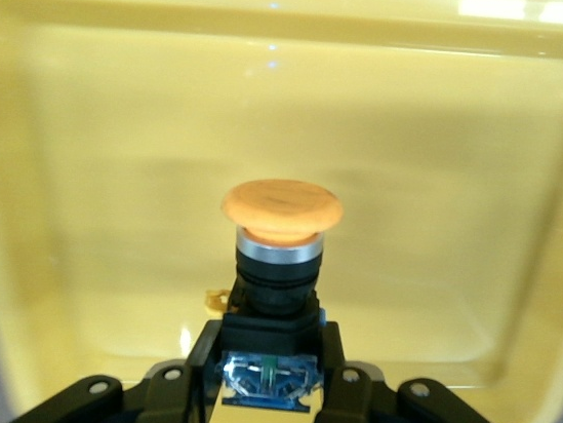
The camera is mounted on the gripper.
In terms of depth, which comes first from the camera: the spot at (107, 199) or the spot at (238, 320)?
the spot at (238, 320)
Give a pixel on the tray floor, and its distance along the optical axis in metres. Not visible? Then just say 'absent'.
(441, 159), 0.213 m
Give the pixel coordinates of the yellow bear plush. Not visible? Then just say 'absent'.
absent
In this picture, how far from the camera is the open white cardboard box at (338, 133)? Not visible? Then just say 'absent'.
absent
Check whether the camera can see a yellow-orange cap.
yes
